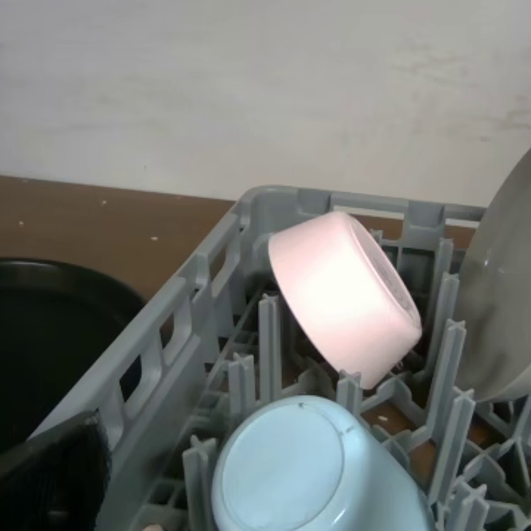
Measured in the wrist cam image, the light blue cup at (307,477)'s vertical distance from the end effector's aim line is 5.8 cm down.
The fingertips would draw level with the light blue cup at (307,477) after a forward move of 4.3 cm.
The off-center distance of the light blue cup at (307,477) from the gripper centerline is 0.9 cm to the left.
